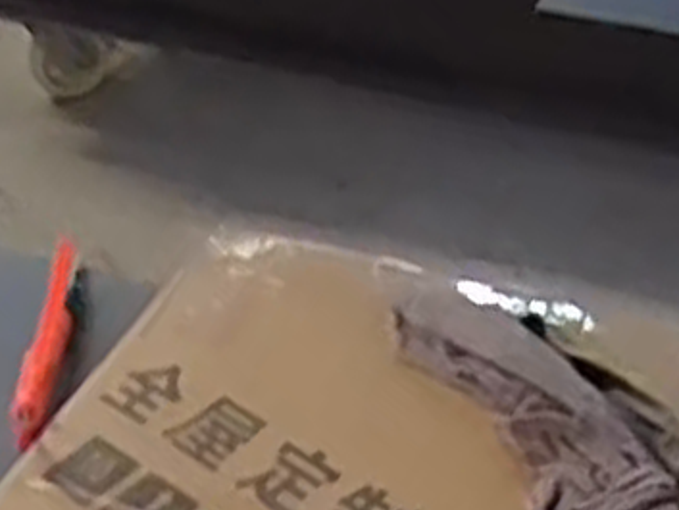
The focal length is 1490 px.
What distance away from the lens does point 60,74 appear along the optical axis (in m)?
2.685

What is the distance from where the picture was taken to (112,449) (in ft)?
2.747

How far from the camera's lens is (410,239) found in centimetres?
260.6

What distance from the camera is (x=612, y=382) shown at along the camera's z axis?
83.2 cm

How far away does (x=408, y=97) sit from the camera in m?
2.347

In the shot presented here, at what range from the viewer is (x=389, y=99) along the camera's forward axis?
2362mm

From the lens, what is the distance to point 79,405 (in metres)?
0.871

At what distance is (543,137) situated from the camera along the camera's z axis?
224.5 centimetres
